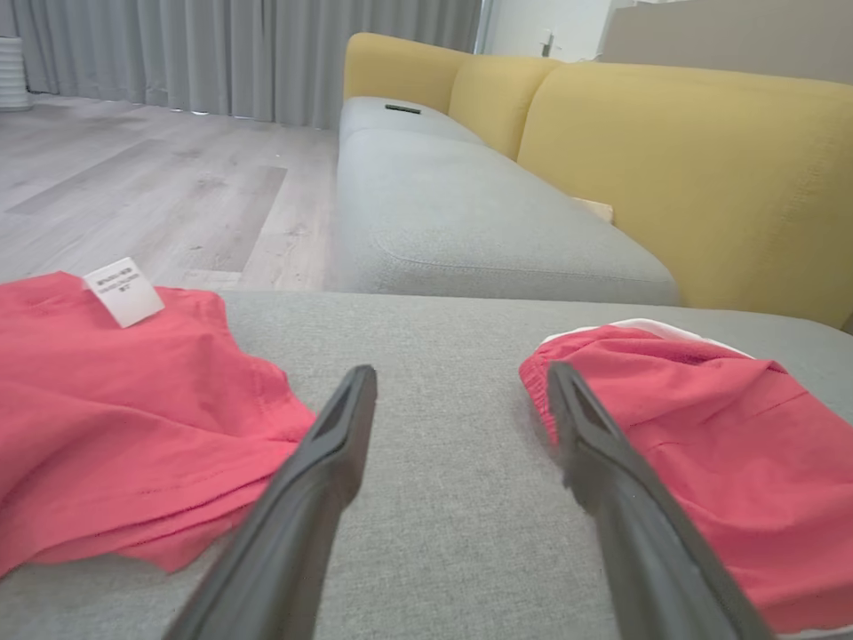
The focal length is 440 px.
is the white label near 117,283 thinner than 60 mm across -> yes
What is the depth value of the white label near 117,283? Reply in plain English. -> The white label near 117,283 lies at roughly 229 mm from the camera.
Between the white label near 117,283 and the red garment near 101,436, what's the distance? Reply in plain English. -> A straight line from the white label near 117,283 to the red garment near 101,436 would be 95 mm long.
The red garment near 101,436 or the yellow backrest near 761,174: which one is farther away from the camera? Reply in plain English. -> Between the yellow backrest near 761,174 and the red garment near 101,436, the one that lies farther from the camera is the yellow backrest.
